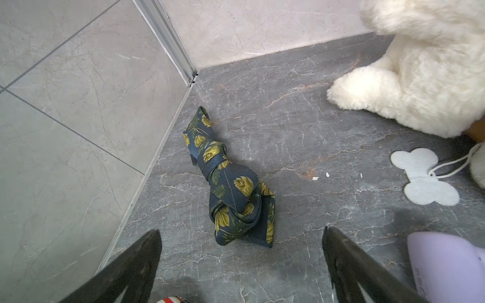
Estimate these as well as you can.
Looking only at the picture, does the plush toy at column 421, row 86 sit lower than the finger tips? no
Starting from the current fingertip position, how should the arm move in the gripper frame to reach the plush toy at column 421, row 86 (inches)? 6.2 inches to the right, 2.5 inches up and 3.6 inches forward
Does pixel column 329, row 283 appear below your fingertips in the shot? yes
